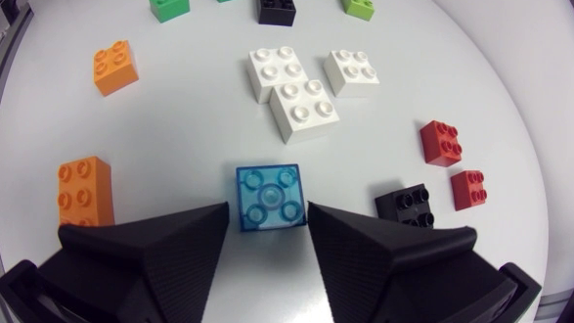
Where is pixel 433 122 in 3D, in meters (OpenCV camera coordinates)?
(0.121, -0.030, 0.153)

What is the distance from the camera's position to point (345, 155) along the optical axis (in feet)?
0.468

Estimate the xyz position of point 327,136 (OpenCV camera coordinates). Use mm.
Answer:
(26, -16, 144)

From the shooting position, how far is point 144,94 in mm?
126

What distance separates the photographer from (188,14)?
16.1cm

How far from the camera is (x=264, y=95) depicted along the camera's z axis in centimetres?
13.3

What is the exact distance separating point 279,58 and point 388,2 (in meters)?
0.282

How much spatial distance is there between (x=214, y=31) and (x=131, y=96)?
0.288 feet

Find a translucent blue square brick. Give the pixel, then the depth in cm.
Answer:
(271, 197), 10.4 cm

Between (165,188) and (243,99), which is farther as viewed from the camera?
(243,99)

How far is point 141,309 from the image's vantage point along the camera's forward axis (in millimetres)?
34

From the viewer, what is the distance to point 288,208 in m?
0.104

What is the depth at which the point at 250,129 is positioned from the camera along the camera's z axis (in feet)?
0.439

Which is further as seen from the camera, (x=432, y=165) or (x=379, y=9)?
(x=379, y=9)

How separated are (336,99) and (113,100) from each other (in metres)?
0.164

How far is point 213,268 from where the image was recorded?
0.089 m

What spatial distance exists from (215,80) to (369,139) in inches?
4.55
